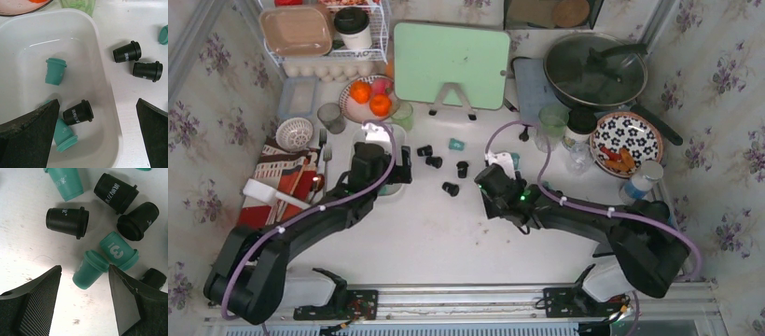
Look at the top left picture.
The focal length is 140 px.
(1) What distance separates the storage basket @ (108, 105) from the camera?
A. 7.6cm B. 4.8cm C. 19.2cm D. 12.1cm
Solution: C.
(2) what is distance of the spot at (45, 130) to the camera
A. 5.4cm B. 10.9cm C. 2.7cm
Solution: B.
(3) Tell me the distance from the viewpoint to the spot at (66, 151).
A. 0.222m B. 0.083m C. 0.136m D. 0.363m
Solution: A.
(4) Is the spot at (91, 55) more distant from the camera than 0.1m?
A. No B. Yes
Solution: B.
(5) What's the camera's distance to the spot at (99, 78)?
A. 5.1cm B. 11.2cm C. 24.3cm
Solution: C.
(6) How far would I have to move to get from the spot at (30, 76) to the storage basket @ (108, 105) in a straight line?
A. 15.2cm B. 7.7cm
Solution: A.
